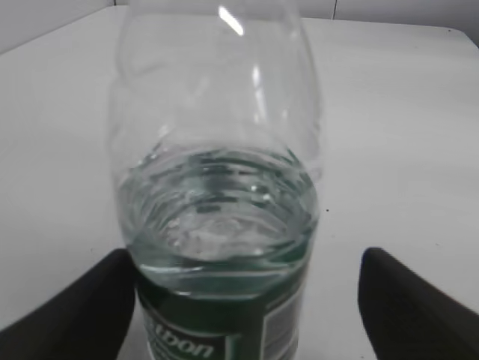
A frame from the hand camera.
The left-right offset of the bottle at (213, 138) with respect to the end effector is 2.6 cm to the left.
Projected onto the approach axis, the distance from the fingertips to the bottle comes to 19.8 cm.
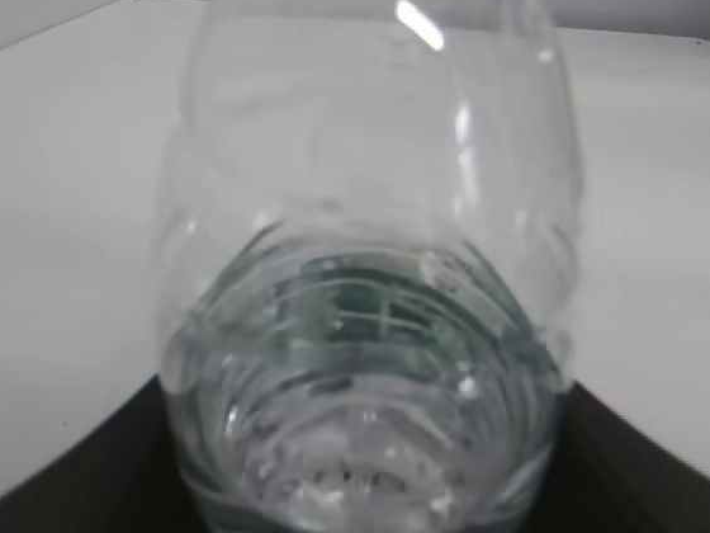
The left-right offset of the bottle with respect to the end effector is 1.2 cm to the right.
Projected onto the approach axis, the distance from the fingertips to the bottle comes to 21.5 cm.
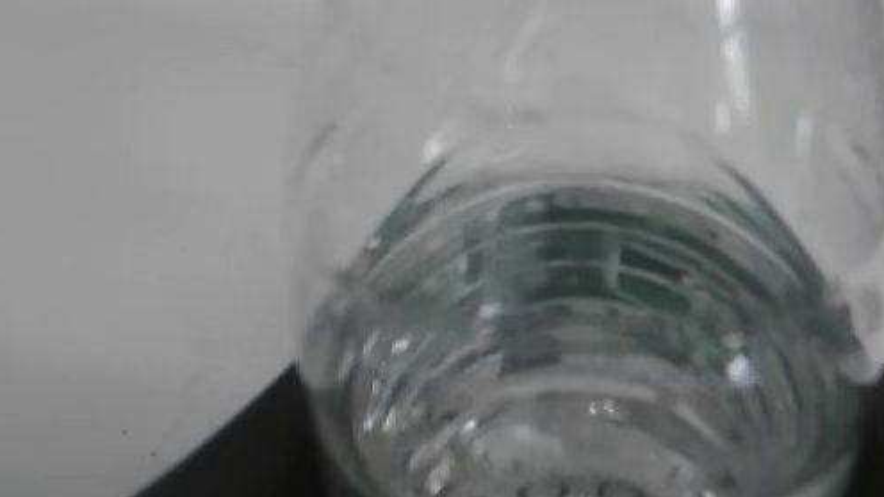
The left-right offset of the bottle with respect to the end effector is 1.8 cm to the right.
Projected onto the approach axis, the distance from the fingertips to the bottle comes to 18.8 cm.
